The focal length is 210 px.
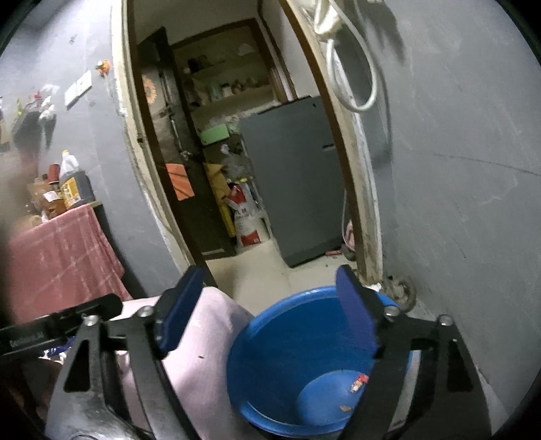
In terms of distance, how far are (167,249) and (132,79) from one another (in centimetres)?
67.7

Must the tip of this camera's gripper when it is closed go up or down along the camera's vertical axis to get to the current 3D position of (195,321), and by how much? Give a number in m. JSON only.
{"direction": "down", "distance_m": 0.106}

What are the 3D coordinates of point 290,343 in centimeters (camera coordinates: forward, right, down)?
(36.1, 5.0, 26.0)

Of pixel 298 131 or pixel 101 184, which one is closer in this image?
pixel 101 184

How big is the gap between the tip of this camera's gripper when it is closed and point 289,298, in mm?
268

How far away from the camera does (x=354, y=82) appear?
546mm

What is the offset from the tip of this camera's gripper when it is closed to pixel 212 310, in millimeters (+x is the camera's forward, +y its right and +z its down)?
(144, -79, 103)

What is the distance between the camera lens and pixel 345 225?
3.613 feet

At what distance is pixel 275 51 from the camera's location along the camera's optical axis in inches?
56.63

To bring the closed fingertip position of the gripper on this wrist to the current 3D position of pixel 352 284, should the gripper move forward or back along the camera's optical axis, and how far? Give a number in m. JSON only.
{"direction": "back", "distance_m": 0.038}

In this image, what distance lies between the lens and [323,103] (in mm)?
701

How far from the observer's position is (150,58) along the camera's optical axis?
1099mm

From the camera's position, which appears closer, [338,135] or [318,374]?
[318,374]

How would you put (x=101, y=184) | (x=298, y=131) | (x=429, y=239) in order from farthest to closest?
(x=298, y=131) → (x=101, y=184) → (x=429, y=239)

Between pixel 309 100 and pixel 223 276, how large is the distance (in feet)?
3.913

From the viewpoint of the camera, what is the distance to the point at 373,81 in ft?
1.543

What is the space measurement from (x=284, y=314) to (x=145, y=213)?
57.7 cm

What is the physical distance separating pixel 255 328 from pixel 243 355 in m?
0.061

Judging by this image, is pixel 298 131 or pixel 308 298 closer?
pixel 308 298

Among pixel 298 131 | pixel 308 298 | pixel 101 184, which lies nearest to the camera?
pixel 308 298

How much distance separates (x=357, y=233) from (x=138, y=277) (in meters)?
0.937

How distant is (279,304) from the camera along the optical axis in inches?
14.18

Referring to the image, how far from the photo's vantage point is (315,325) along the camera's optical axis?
14.33 inches

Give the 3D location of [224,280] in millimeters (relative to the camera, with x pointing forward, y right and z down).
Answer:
(1291, -272, 428)

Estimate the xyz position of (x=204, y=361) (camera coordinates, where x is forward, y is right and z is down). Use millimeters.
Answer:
(183, -70, 164)

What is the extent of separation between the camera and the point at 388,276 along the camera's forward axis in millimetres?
789

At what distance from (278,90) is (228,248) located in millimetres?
1435
